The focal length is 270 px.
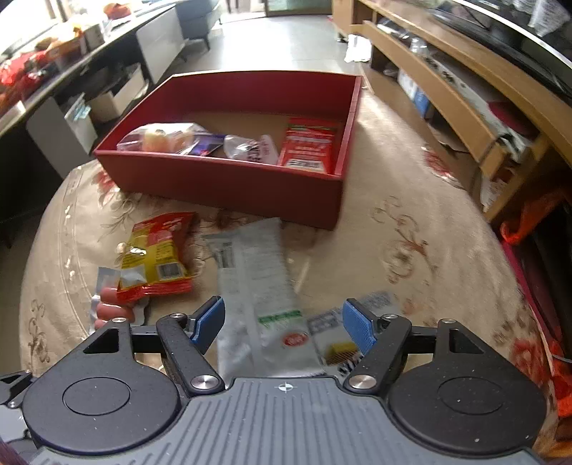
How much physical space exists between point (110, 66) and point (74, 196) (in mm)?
764

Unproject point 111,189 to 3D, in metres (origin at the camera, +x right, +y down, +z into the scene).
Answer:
(-0.232, -0.070, 0.295)

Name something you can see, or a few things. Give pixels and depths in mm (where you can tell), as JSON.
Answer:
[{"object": "red bag", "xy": [536, 215]}, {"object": "wooden TV stand", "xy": [465, 107], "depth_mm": 298}, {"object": "beige floral cloth", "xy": [411, 250], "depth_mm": 223}, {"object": "red box", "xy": [229, 179], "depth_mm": 214}, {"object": "grey packet", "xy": [257, 272], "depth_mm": 200}, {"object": "dark sideboard", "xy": [54, 72]}]

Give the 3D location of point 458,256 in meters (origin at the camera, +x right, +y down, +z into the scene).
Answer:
(0.163, 0.014, 0.215)

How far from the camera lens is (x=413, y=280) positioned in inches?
8.26

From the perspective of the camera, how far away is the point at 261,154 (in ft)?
0.91

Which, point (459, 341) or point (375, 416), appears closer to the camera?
point (375, 416)

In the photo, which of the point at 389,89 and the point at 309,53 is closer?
the point at 389,89

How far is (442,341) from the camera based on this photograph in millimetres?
70

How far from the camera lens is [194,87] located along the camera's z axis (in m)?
0.33

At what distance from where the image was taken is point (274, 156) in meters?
0.28

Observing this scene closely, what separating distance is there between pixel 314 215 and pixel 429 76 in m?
0.40

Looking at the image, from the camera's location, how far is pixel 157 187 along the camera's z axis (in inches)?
10.23

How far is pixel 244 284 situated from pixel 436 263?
16.9 cm

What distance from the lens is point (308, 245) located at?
0.23 meters

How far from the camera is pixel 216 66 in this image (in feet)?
3.69

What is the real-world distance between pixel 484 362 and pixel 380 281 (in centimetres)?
16.0

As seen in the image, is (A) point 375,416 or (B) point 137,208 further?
(B) point 137,208
